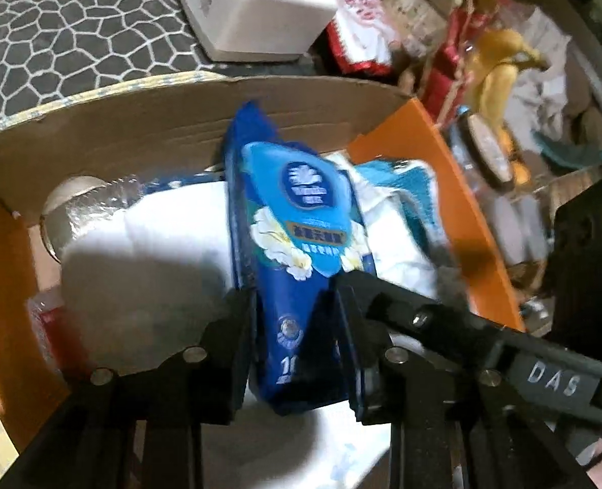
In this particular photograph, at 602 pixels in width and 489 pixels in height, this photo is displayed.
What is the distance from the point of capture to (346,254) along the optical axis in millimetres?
147

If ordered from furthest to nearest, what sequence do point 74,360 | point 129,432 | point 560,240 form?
point 560,240 → point 74,360 → point 129,432

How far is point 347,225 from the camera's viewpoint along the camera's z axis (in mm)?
157

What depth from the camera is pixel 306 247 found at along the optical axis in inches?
5.36

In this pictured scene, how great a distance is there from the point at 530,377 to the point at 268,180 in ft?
0.424

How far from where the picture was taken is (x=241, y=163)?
5.45 inches

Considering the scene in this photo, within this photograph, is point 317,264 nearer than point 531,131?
Yes

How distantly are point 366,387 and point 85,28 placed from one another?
0.334 m

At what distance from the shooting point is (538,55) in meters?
0.252

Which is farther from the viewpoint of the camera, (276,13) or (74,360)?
(276,13)

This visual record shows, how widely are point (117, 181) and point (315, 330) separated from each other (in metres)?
0.127

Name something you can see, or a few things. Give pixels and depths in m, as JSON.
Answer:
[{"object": "orange cardboard box", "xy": [467, 194], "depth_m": 0.219}]

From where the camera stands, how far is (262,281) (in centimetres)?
12.1

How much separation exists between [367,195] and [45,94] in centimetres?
25.0

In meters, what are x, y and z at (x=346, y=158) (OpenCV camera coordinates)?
(0.043, -0.080, 0.285)

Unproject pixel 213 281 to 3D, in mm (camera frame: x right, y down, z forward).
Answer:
(-37, 16, 130)

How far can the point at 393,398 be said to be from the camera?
0.071 meters

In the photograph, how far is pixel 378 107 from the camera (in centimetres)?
22.8
